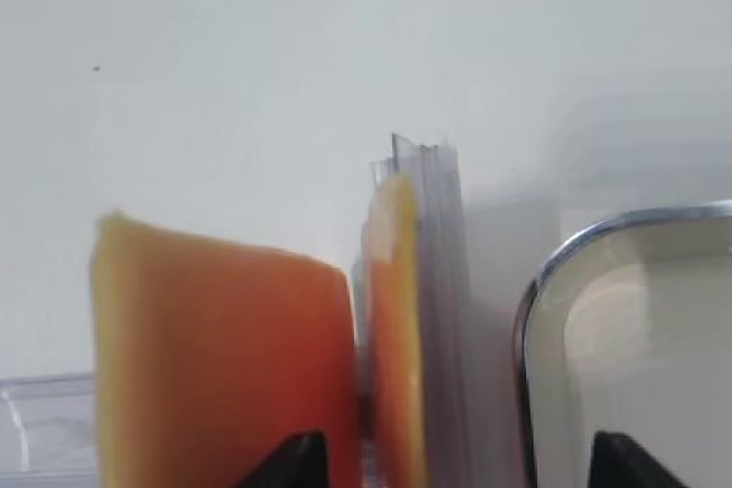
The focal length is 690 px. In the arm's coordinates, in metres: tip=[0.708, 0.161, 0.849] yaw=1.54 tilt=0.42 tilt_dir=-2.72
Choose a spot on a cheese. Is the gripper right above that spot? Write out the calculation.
Cheese: at (212, 404)
Spot straight below the gripper: (457, 462)
Error right in the picture ≈ -0.036 m
Error up in the picture ≈ 0.012 m
Picture right, in the arm's axes = (cos(yaw), sin(yaw)) = (cos(1.54), sin(1.54)) = (0.031, 1.000)
Picture up, in the arm's axes = (-sin(yaw), cos(yaw)) = (-1.000, 0.031)
Move = error right * picture right + error up * picture up = -0.036 * (0.031, 1.000) + 0.012 * (-1.000, 0.031) = (-0.013, -0.036) m
New position = tip + move = (0.708, 0.161) + (-0.013, -0.036) = (0.695, 0.125) m
Distance to move = sqrt((-0.013)^2 + (-0.036)^2) = 0.038 m
Lined up (within 0.02 m)? 0.038 >= 0.02, so no
